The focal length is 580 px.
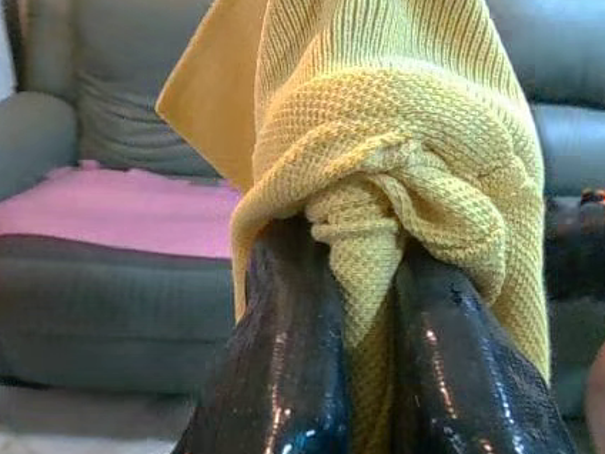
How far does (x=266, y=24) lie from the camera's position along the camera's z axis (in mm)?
116

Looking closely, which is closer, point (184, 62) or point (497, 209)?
point (497, 209)

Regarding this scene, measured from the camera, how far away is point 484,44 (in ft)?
0.347

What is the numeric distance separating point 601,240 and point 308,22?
0.940ft

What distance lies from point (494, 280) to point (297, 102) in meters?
0.039

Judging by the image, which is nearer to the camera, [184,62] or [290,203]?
[290,203]

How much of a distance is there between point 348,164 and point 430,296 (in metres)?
0.019

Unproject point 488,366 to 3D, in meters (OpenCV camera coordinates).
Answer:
(0.020, 0.015, 0.060)

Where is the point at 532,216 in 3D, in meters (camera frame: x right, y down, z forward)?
(0.036, -0.002, 0.089)

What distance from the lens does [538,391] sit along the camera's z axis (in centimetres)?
6.1

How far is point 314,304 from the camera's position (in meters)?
0.066

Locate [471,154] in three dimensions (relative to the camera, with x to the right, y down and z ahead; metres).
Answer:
(0.024, -0.010, 0.082)

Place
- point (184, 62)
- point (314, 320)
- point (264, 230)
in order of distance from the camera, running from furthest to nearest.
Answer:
point (184, 62), point (264, 230), point (314, 320)

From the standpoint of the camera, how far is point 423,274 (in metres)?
0.071

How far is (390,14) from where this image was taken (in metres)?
0.102

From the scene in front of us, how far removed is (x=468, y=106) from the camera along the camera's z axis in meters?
0.082

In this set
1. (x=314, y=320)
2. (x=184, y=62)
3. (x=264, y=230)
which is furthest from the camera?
(x=184, y=62)

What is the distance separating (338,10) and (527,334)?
6.4cm

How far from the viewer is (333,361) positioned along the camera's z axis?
0.201 ft

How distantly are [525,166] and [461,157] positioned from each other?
0.048 ft

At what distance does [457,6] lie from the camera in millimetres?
105
